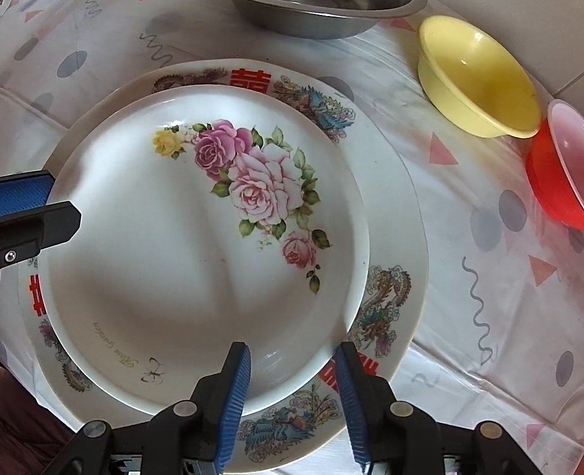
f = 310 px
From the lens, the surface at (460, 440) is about 0.060 metres away.
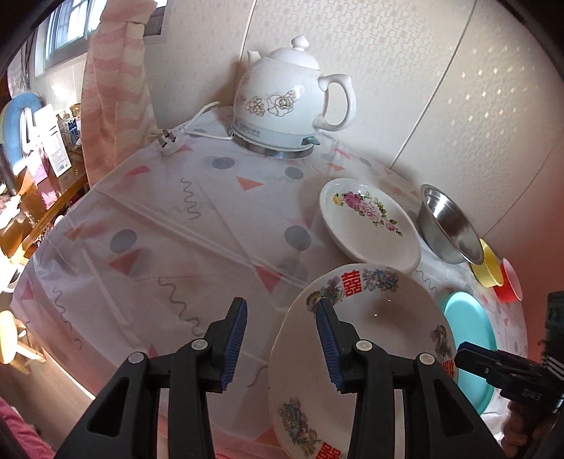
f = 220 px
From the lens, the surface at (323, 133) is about 0.420 metres away.
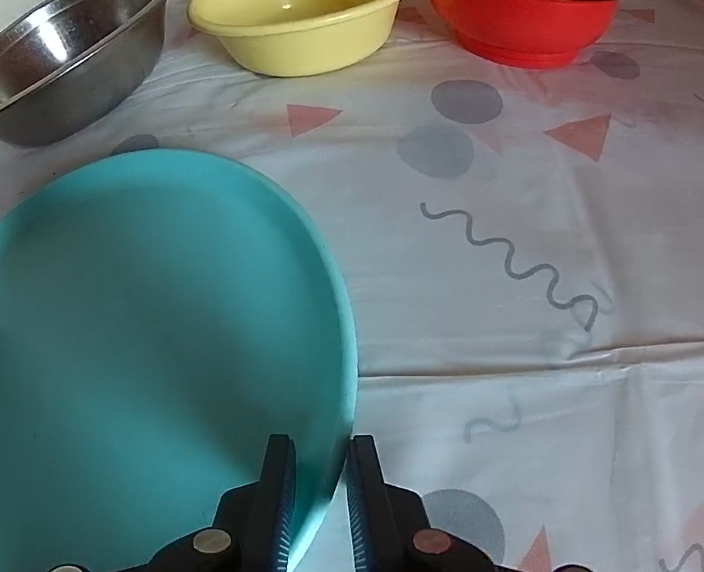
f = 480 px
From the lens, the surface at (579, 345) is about 0.135 metres away.
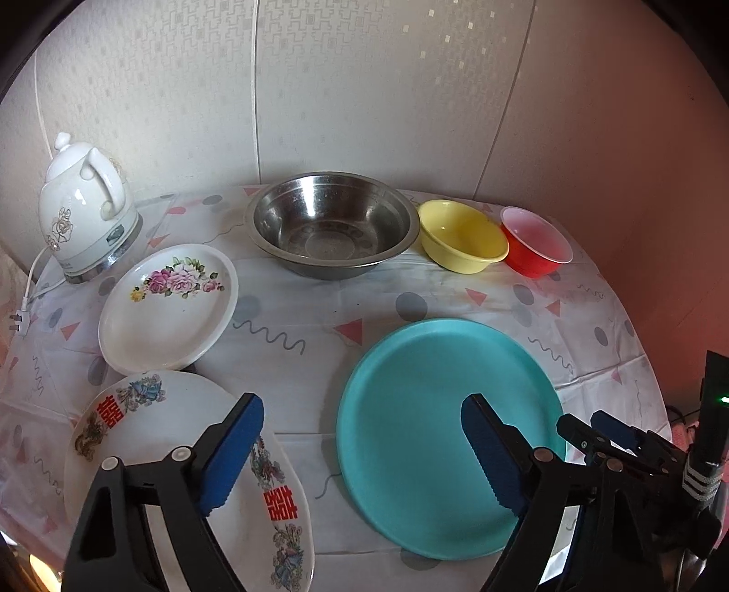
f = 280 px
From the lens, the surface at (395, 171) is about 0.417 metres away.
